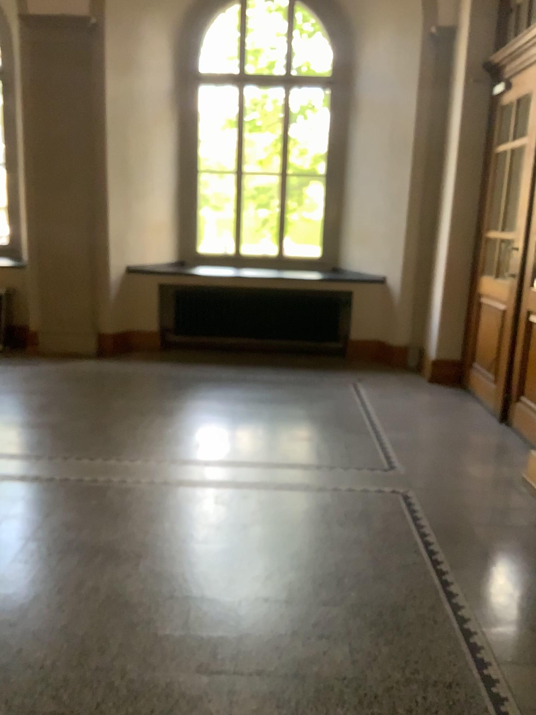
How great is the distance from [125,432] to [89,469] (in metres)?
0.62

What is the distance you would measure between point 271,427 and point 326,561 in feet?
5.67

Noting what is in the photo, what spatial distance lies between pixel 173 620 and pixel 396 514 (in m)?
1.36

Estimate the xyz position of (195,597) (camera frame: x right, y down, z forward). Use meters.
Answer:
(-0.28, 0.97, 2.37)

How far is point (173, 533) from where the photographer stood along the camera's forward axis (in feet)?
9.37

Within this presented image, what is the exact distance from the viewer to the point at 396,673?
201 cm

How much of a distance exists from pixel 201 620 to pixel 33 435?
2290mm

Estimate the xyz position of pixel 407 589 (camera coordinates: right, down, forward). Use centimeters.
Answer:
(57, 98, 247)

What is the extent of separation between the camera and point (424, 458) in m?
3.88

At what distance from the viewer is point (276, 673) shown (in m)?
2.00

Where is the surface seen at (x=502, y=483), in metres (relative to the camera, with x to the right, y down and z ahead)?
(1.39, 0.79, 3.56)

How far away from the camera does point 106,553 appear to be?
2.66 metres

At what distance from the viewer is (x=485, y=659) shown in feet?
6.88

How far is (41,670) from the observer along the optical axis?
1.97 m

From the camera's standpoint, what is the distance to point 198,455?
150 inches

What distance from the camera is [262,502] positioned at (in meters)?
3.20

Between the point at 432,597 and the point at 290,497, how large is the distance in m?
1.03
